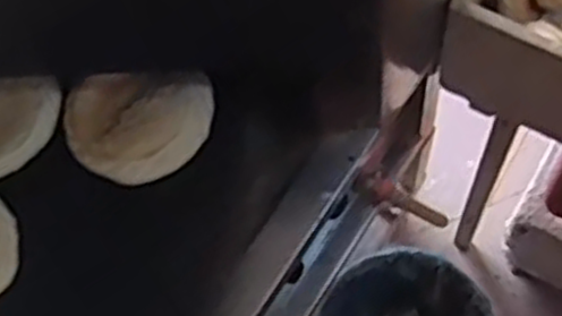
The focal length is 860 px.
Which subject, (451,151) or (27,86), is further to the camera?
(451,151)

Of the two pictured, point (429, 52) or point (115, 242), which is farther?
point (429, 52)

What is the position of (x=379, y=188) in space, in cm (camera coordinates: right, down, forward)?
(12.4, 3.9, 108.6)

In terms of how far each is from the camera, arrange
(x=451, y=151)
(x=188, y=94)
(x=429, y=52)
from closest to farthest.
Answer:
1. (x=188, y=94)
2. (x=429, y=52)
3. (x=451, y=151)

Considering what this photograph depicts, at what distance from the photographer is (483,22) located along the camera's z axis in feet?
2.752

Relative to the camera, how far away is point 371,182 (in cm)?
108.8

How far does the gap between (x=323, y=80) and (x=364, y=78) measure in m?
0.043

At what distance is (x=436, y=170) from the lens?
5.085ft

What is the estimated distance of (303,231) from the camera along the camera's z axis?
2.806 ft

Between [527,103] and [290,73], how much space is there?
272 mm

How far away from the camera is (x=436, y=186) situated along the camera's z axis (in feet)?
5.144

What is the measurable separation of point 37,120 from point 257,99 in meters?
0.210

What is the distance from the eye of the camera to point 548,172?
1.240m

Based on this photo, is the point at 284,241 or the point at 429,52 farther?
the point at 429,52

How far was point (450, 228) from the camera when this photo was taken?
148.1 cm

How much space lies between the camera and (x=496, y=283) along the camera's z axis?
1463 mm

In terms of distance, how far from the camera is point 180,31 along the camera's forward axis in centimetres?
87.1

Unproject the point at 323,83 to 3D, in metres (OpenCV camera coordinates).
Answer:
(0.042, -0.073, 0.854)

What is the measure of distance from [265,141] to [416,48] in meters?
0.213

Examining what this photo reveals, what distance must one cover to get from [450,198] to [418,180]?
26.4cm

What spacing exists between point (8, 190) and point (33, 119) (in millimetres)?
69

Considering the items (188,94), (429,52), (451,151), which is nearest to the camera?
(188,94)

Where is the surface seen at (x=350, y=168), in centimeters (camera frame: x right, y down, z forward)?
(7.0, 1.0, 86.5)
